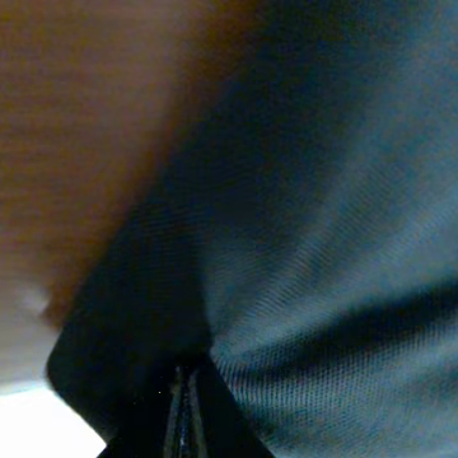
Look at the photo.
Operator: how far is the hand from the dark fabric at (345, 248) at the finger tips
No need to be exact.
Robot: About 0.05 meters
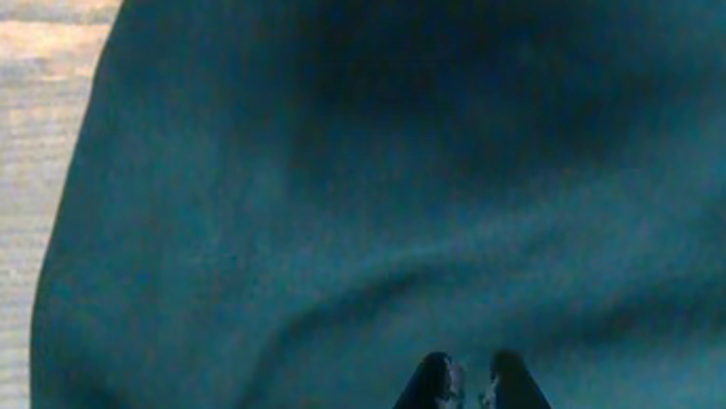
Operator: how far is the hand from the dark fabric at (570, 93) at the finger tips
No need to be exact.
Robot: About 0.12 meters
